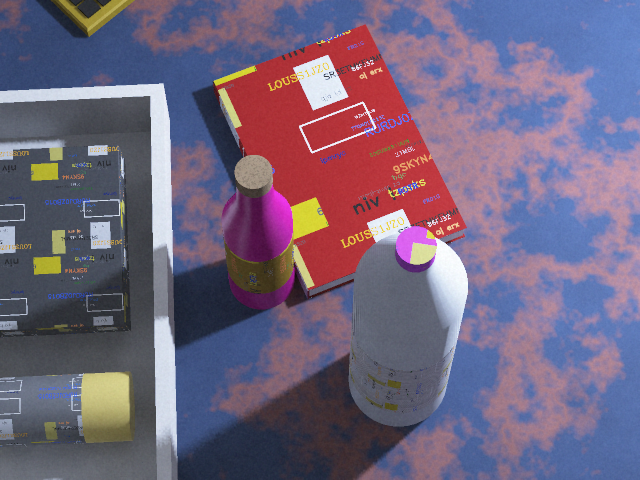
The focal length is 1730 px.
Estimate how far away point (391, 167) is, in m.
1.60
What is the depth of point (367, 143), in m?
1.61
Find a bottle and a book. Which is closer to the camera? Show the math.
Bottle: at (405, 326), depth ≈ 130.8 cm
Book: at (338, 153), depth ≈ 160.9 cm
Depths: 130.8 < 160.9
Closer: bottle
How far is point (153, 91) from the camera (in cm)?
157.4
